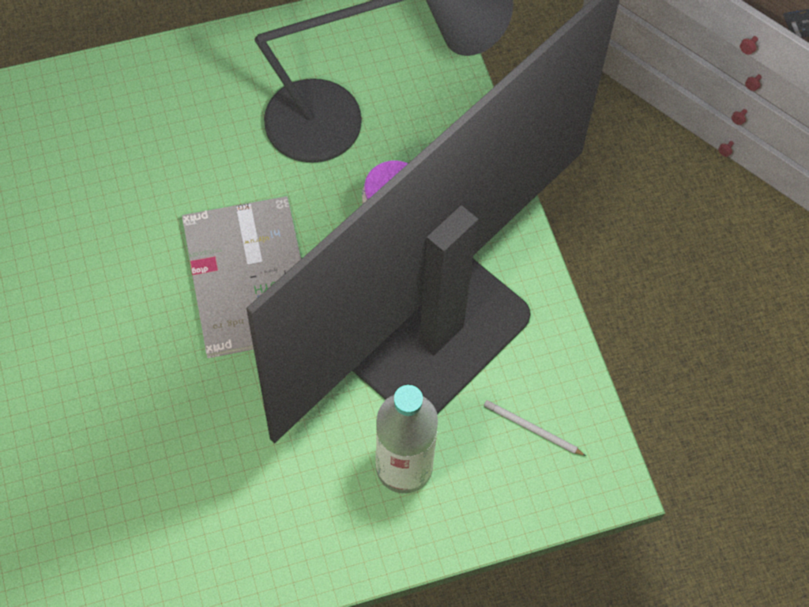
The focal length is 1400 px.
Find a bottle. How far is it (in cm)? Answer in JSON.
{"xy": [405, 440], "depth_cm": 152.7}
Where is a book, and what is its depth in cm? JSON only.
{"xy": [237, 265], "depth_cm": 178.4}
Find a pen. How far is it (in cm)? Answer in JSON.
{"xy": [532, 427], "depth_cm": 169.8}
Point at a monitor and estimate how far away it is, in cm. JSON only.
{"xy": [430, 245], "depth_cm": 151.0}
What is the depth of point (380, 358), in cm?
173.4
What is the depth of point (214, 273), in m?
1.778
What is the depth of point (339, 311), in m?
1.449
